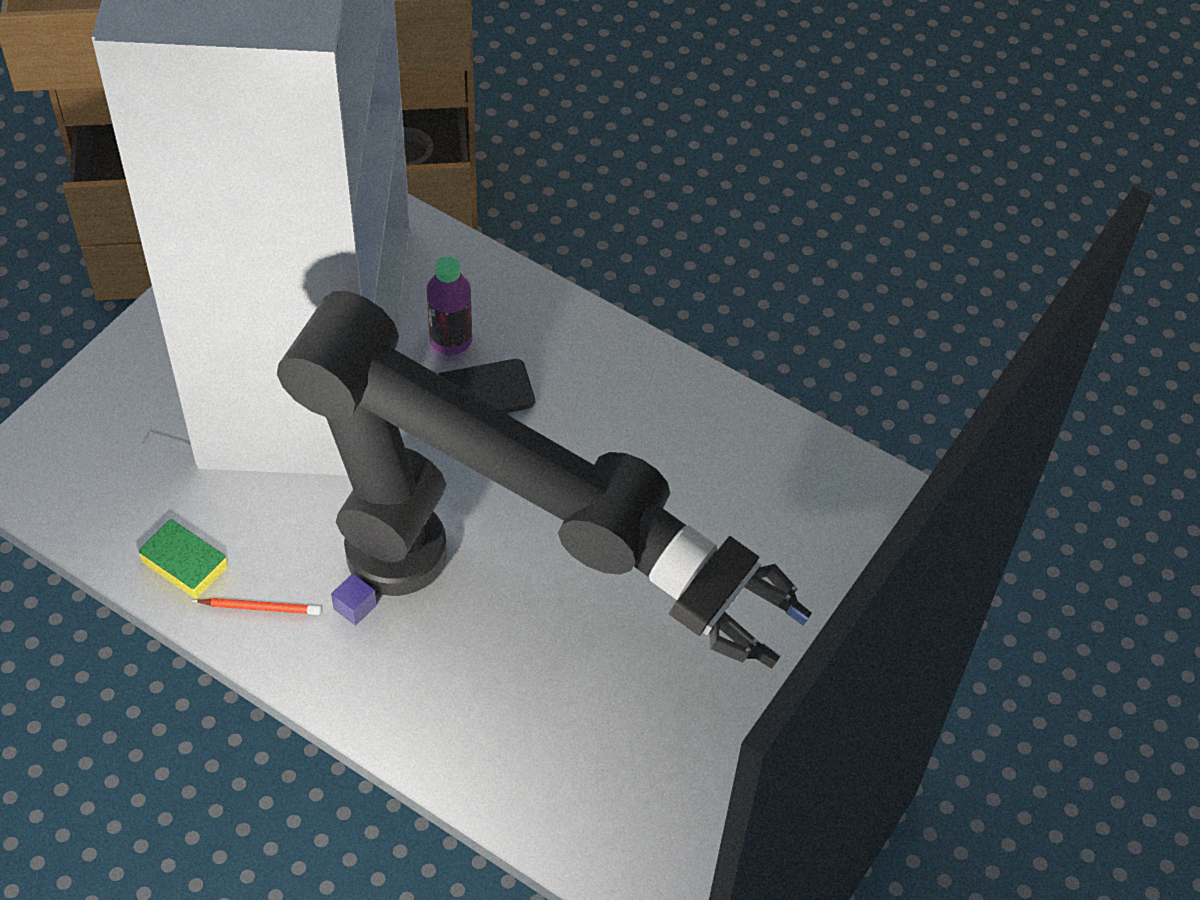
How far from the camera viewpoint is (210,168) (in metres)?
1.850

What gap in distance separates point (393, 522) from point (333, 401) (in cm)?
20.5

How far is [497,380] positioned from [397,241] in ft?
0.862

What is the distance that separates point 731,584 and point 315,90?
2.190ft

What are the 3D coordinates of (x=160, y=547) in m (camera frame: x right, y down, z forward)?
(-0.505, 0.112, 2.175)

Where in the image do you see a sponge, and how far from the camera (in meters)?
[183,558], 2.168 meters

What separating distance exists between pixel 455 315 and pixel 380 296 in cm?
14.6

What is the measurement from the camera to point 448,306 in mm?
2308

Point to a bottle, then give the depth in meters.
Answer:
(449, 308), 2.312 meters

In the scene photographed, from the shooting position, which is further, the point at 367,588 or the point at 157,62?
the point at 367,588

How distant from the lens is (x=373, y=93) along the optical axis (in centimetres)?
229.7

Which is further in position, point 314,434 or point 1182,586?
point 1182,586

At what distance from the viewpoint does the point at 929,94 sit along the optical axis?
12.407ft

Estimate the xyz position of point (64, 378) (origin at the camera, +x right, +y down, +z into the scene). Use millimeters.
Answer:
(-663, -88, 2344)

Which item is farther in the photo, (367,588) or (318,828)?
(318,828)

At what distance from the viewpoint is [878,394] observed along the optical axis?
10.957 ft

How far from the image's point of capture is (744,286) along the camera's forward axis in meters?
3.474

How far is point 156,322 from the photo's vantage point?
94.48 inches

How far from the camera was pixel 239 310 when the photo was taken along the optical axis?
6.648ft
